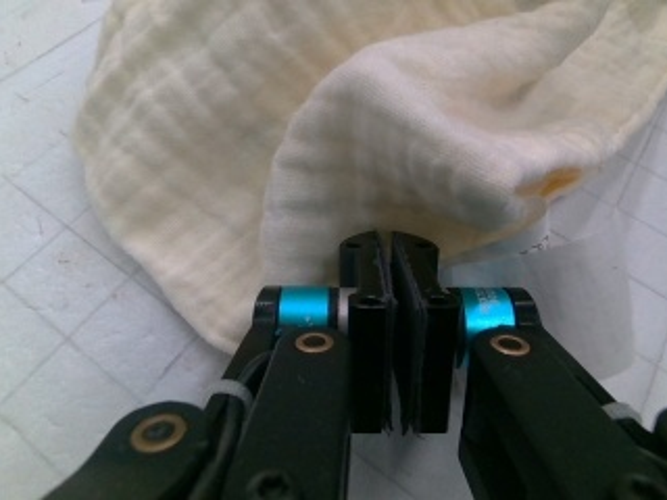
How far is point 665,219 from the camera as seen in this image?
0.13 metres

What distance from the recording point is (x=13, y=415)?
10.0cm

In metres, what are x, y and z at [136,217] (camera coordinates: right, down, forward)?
(-0.043, -0.007, 0.099)

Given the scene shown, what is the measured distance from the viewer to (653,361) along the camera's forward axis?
112mm

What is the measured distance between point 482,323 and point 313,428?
39mm

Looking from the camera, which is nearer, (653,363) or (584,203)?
(653,363)

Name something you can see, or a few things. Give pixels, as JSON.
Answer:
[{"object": "cloth", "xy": [367, 157]}]

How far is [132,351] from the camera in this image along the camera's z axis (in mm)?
107

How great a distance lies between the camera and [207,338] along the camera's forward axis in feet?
0.32

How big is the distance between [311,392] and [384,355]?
0.02m

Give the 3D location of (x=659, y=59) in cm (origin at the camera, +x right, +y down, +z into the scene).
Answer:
(11.6, -6.8, 15.7)

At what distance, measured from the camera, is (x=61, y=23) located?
15.6cm

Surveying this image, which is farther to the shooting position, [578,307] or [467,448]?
[578,307]

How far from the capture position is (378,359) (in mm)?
78

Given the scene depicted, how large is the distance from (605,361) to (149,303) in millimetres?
114

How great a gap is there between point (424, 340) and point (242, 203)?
0.169 ft

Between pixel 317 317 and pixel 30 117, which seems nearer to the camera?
pixel 317 317

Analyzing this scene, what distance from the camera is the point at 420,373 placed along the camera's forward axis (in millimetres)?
78
